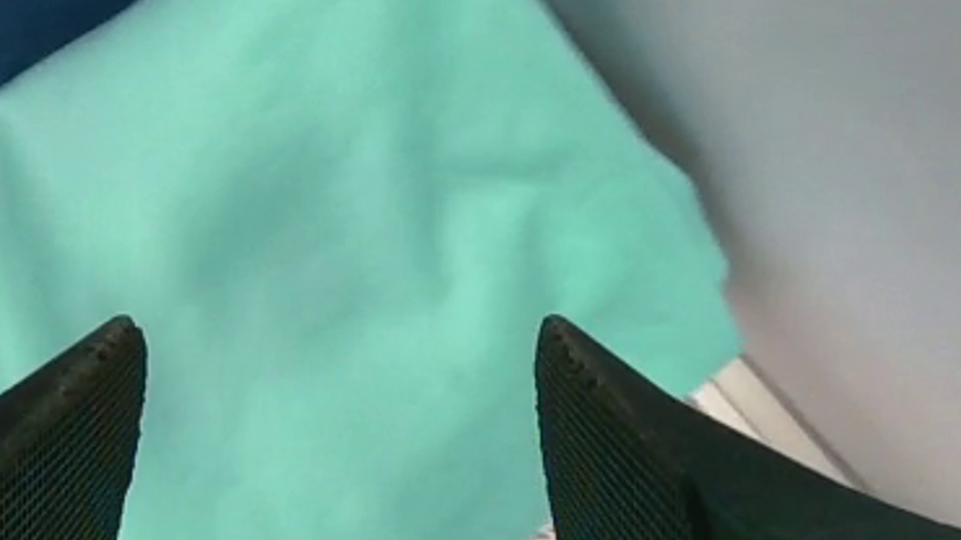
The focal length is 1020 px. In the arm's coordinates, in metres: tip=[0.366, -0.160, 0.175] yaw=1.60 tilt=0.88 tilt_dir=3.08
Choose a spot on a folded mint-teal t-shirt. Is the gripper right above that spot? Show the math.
Folded mint-teal t-shirt: pixel (294, 224)
Where the gripper would land: (301, 289)
Offset right in the image ≈ -0.003 m
Offset up in the image ≈ 0.016 m
Image right, in the arm's axes = (cos(yaw), sin(yaw)) = (cos(1.60), sin(1.60)) = (-0.029, 1.000)
Image up, in the arm's axes = (-sin(yaw), cos(yaw)) = (-1.000, -0.029)
Move = offset right × image right + offset up × image up = -0.003 × (-0.029, 1.000) + 0.016 × (-1.000, -0.029) = (-0.016, -0.003) m
Goal = tip + move = (0.366, -0.160) + (-0.016, -0.003) = (0.350, -0.163) m
Length of the move = √((-0.016)² + (-0.003)²) = 0.016 m
Lined up (within 0.02 m)? 0.016 < 0.02, so yes
